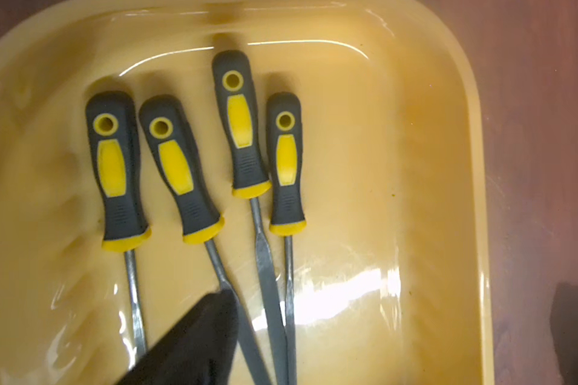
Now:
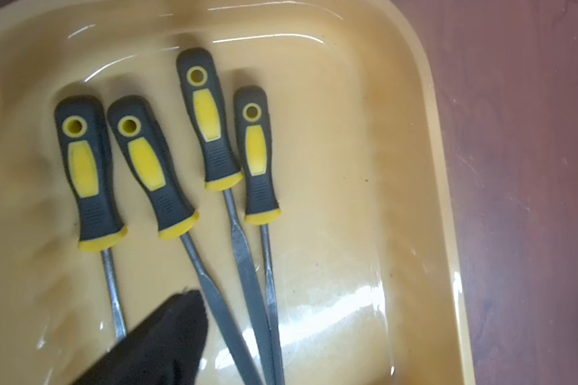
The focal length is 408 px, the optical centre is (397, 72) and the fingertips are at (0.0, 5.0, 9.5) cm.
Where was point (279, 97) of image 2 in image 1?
[313, 105]
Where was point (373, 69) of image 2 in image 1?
[409, 83]
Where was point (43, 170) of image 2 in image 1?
[72, 166]
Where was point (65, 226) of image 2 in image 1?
[89, 222]
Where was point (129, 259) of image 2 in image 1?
[151, 260]
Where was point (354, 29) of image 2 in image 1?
[394, 41]
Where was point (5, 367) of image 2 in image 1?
[25, 358]
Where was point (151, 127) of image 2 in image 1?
[182, 130]
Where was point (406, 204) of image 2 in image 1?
[434, 225]
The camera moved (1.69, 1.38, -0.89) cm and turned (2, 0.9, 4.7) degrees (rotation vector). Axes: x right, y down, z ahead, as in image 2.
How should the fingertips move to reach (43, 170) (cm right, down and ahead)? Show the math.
Match in image 1: (72, 166)
Lens distortion: small
Without the rotation = (72, 166) rotated by (-2, -0.9, -4.7) degrees = (68, 210)
Parallax in y = 210 - 170 = 40 px
Pixels from centre = 210 - 72 = 138 px
Depth = (focal length × move down - pixels from centre × move ahead) / parallax = (408 × 1.38 - 138 × (-0.89)) / 40 = (563.04 - (-122.82)) / 40 = 685.86 / 40 = 17.1 cm
Right of the camera ≈ -14.9 cm
Down from the camera ≈ 3.8 cm
From the fingertips = (right, down, depth) - fingertips = (-14.9, 3.8, 17.1) - (0.0, 5.0, 9.5) = (-14.9, -1.2, 7.6) cm
Is that point where the fingertips would close? no
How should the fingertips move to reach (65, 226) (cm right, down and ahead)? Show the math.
Match in image 1: (89, 222)
Lens distortion: small
Without the rotation = (89, 222) rotated by (-2, -0.9, -4.7) degrees = (88, 266)
Parallax in y = 266 - 226 = 40 px
Pixels from centre = 266 - 72 = 194 px
Depth = (focal length × move down - pixels from centre × move ahead) / parallax = (408 × 1.38 - 194 × (-0.89)) / 40 = (563.04 - (-172.66)) / 40 = 735.7 / 40 = 18.4 cm
Right of the camera ≈ -15.0 cm
Down from the camera ≈ 6.5 cm
From the fingertips = (right, down, depth) - fingertips = (-15.0, 6.5, 18.4) - (0.0, 5.0, 9.5) = (-15.0, 1.5, 8.9) cm
Is that point where the fingertips would close? no
